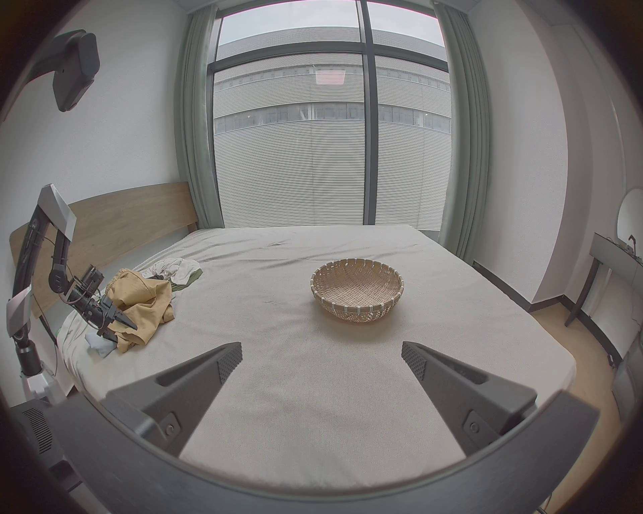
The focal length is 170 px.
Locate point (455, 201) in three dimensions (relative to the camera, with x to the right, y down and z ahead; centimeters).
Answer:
(113.4, -47.1, 119.6)

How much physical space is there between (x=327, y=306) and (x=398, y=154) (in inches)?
54.01

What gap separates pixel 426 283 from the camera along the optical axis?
586mm

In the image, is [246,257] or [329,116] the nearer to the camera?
[246,257]

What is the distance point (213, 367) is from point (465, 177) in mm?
1778

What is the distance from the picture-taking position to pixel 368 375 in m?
0.298

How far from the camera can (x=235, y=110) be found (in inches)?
45.37

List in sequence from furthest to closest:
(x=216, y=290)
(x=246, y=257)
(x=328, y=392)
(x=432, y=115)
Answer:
(x=432, y=115), (x=246, y=257), (x=216, y=290), (x=328, y=392)

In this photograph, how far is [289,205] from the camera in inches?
58.39

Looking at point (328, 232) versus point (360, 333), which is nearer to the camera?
point (360, 333)

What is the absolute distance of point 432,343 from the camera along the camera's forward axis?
346 mm

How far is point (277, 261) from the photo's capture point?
79.6cm

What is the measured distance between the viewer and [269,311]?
49.2cm

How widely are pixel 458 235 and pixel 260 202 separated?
5.961 feet

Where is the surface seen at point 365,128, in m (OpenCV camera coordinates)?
(0.368, -1.061, 1.204)

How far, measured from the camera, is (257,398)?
0.261 m

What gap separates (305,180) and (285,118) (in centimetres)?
56.7

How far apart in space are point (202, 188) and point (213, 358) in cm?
169.6

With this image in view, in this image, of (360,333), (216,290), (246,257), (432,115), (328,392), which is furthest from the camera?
(432,115)

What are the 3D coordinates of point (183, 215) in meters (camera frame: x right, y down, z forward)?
(-1.200, -0.363, 1.237)

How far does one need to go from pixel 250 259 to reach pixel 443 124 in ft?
5.966

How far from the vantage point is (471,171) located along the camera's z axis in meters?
1.078

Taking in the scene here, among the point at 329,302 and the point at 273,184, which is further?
the point at 273,184
